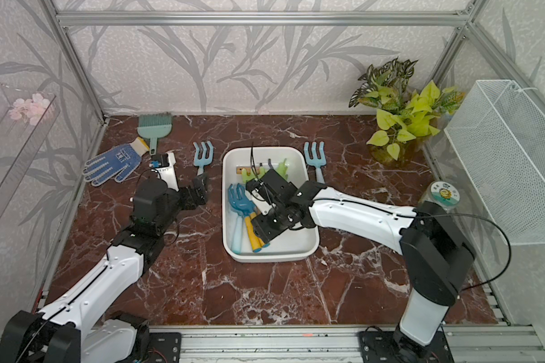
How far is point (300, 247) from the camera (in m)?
0.913
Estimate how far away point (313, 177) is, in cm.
105.4
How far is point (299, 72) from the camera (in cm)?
114.1
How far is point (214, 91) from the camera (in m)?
1.200
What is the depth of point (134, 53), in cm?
107.4
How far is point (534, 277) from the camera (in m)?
0.778
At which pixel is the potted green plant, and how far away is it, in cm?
(404, 116), 91.1 cm
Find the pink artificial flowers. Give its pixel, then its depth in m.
(30, 109), 0.783 m
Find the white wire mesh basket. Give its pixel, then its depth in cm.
(524, 198), 94.5 cm
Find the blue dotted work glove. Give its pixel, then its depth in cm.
(124, 159), 109.9 cm
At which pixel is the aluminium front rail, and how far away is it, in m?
(231, 349), 0.764 m
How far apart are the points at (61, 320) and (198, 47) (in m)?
0.832
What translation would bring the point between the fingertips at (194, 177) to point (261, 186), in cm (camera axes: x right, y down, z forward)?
16.3, 0.4, -13.3
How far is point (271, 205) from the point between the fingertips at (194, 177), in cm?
23.2
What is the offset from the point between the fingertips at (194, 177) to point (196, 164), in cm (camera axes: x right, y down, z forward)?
-2.9, -2.0, 23.2
